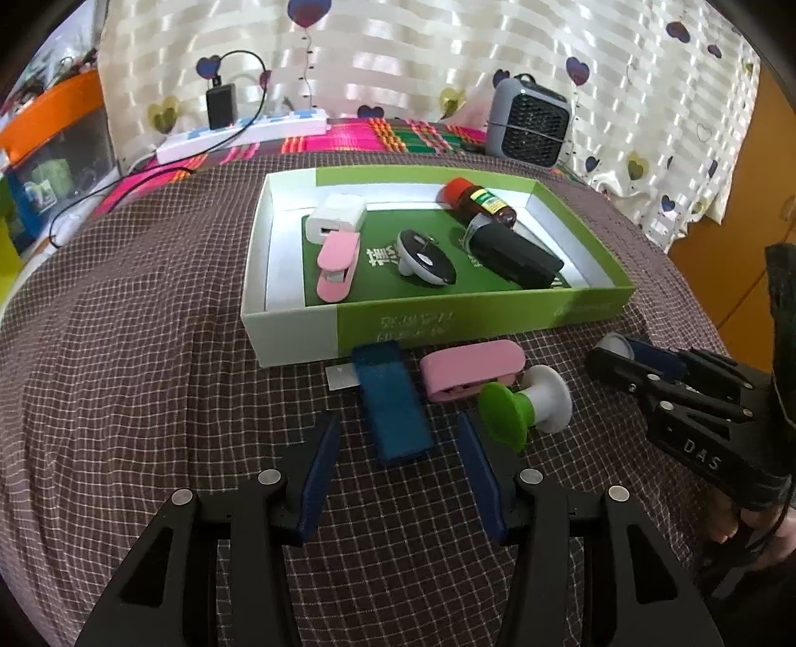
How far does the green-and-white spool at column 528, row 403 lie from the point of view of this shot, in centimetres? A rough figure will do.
12 centimetres
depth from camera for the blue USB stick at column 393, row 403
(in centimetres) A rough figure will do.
12 centimetres
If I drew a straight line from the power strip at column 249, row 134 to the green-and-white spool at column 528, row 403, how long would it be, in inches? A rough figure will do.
17 inches
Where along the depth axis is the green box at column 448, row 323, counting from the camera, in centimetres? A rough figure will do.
14 centimetres
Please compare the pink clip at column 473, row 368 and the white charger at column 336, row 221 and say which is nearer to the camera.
the pink clip
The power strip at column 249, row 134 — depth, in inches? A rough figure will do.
12 inches
